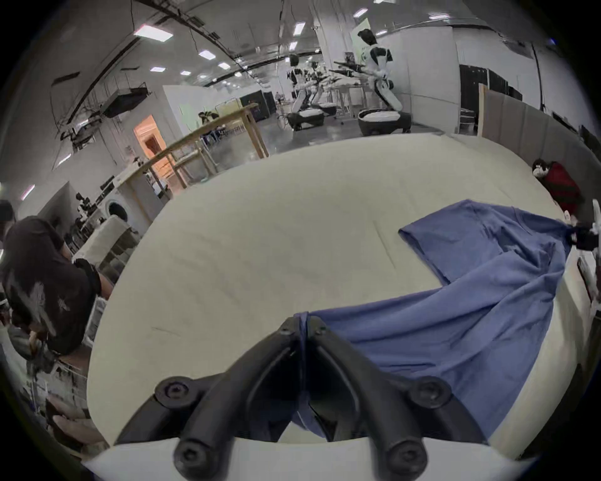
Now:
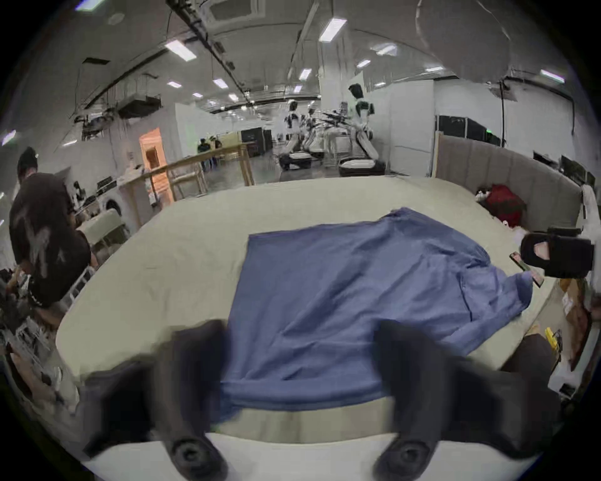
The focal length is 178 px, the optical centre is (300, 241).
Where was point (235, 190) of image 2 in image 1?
[247, 167]
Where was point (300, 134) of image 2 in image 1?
[306, 89]
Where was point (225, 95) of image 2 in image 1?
[215, 66]
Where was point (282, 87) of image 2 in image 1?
[275, 47]
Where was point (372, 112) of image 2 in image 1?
[390, 58]
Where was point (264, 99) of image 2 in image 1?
[258, 62]
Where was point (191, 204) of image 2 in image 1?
[197, 195]
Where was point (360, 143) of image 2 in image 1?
[380, 93]
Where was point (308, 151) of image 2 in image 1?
[318, 106]
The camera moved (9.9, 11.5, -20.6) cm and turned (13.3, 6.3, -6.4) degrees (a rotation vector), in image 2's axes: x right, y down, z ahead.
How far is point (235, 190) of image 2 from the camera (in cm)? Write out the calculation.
Match in image 1: (247, 167)
Lens distortion: too large to triangulate
Depth ≈ 102.3 cm
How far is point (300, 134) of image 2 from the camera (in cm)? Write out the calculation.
Match in image 1: (306, 89)
Lens distortion: too large to triangulate
Depth ≈ 333.5 cm
